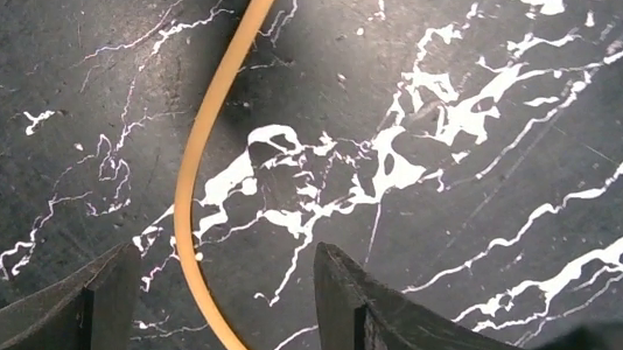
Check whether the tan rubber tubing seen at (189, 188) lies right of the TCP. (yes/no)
No
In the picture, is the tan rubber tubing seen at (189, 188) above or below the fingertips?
Above.
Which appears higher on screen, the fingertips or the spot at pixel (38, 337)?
The fingertips.
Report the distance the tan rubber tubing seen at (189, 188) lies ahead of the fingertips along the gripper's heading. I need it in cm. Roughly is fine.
6 cm forward.
